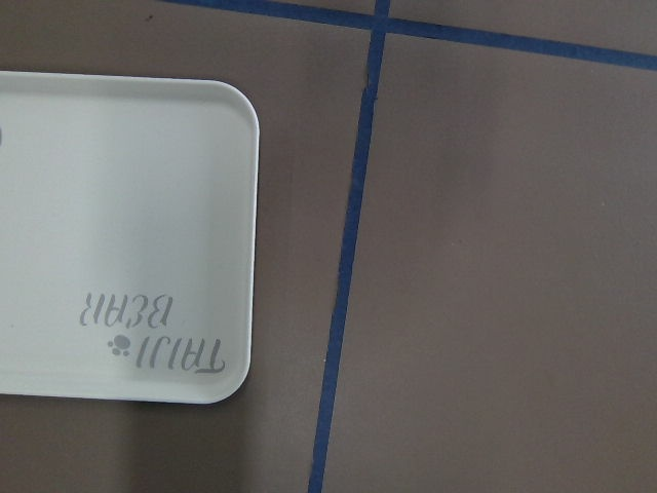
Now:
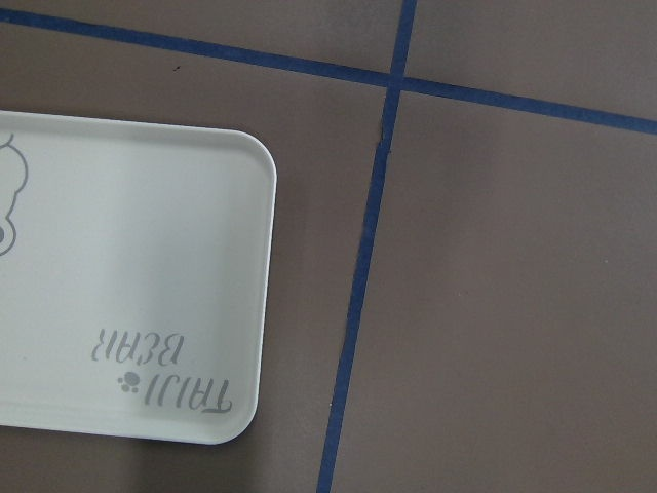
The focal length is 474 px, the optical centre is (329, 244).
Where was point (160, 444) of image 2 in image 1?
[154, 406]
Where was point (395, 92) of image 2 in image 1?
[380, 35]
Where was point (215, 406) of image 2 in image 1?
[207, 366]
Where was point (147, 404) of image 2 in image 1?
[139, 366]
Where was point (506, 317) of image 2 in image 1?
[501, 266]
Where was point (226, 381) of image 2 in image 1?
[218, 341]
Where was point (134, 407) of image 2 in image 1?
[126, 370]
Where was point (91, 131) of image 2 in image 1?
[64, 88]
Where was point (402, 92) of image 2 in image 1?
[388, 35]
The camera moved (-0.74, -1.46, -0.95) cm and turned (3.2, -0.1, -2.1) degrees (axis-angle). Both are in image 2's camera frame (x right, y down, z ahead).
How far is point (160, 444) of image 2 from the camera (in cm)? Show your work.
Same point in image 1: (154, 406)
Lens distortion: small
Corrected for the turn = (154, 406) rotated by (-3.2, 0.1, 2.1) degrees = (145, 429)
Parallax in x = 145 - 160 = -15 px
Pixels from centre = 145 - 329 = -184 px
Depth = (focal length · move right - pixels from centre · move ahead) / parallax = (474 · (-0.74) - (-184) · (-0.95)) / (-15) = (-350.76 - 174.8) / (-15) = -525.56 / (-15) = 35.0 cm
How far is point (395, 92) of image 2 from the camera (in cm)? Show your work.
Same point in image 1: (380, 35)
Lens distortion: small
Corrected for the turn = (380, 35) rotated by (-3.2, 0.1, 2.1) degrees = (387, 68)
Parallax in y = 68 - 92 = -24 px
Pixels from centre = 68 - 244 = -176 px
Depth = (focal length · move down - pixels from centre · move ahead) / parallax = (474 · (-1.46) - (-176) · (-0.95)) / (-24) = (-692.04 - 167.2) / (-24) = -859.24 / (-24) = 35.8 cm
